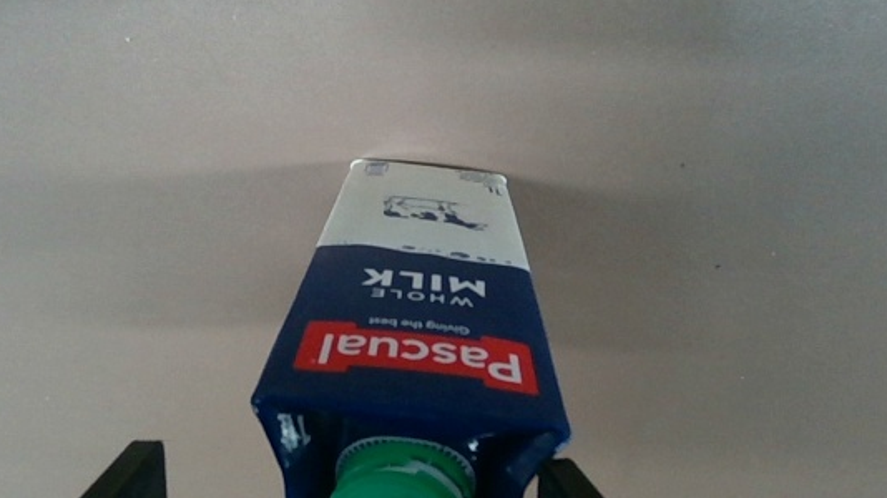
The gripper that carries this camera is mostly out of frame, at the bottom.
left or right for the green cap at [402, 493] right
